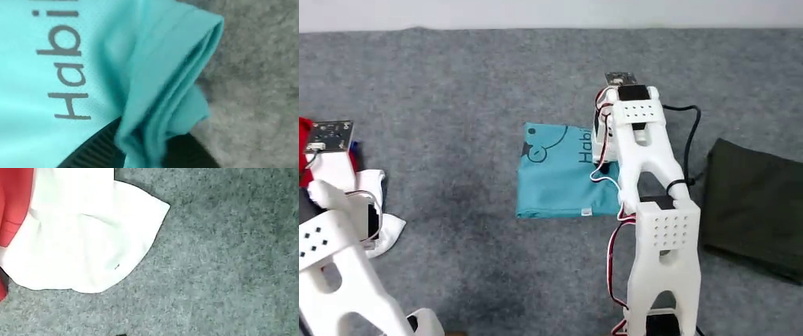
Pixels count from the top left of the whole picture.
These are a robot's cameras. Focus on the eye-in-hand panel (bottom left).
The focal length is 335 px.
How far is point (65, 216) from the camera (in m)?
0.199
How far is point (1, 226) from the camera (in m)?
0.183
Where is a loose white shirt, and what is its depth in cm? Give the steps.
Position in the image: (86, 233)
Edge pixels: (33, 185), (159, 229)
Size in pixels = √((159 - 33)² + (229 - 185)²) = 133 px
Physical size ≈ 7.7 cm
Distance from the camera = focal length · physical size / size in pixels = 335 · 7.7 / 133 = 19.4 cm
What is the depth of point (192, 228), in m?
0.216
